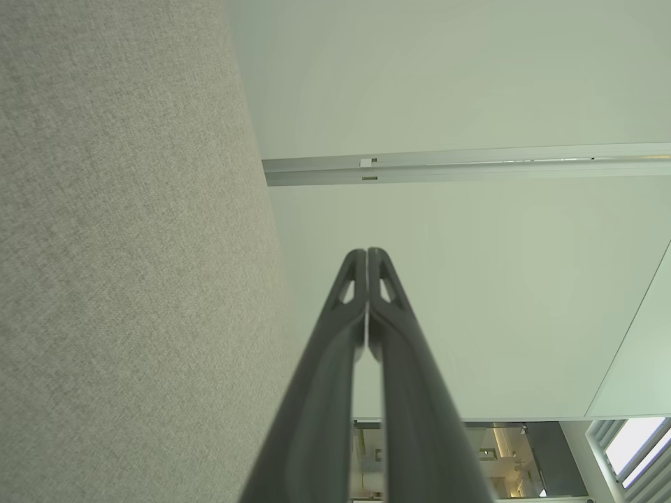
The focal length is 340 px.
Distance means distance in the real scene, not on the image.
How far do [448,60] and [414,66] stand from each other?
6.3 cm

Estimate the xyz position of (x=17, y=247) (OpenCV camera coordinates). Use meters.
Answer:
(-0.128, -0.002, 0.139)

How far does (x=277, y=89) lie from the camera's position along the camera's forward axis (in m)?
0.667

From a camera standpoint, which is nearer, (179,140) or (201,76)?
(179,140)

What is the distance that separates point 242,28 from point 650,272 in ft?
3.636

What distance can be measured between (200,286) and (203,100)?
15.0cm

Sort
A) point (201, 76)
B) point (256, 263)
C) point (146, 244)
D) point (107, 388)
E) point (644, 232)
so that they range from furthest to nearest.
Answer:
point (644, 232), point (256, 263), point (201, 76), point (146, 244), point (107, 388)

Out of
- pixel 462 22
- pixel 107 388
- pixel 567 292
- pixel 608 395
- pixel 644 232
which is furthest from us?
pixel 608 395

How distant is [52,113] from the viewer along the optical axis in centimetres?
15.1

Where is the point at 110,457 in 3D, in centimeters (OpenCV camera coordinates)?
(-12.0, 11.0, 18.6)

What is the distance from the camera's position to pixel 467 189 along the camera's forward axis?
0.752 m

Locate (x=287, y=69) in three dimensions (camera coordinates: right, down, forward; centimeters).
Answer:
(-9.0, -35.1, 64.3)

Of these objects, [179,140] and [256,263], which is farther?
[256,263]

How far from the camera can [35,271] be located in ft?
0.481

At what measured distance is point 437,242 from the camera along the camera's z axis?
84.2 cm

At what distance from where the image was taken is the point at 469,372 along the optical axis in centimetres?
110.3

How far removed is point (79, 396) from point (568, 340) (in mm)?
1163

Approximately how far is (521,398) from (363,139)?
41.42 inches

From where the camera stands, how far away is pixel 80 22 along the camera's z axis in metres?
0.161

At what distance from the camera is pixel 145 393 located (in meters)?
0.210

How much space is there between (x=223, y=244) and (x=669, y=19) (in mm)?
835

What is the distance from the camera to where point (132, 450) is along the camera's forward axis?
0.201m

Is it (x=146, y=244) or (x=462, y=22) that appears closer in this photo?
(x=146, y=244)
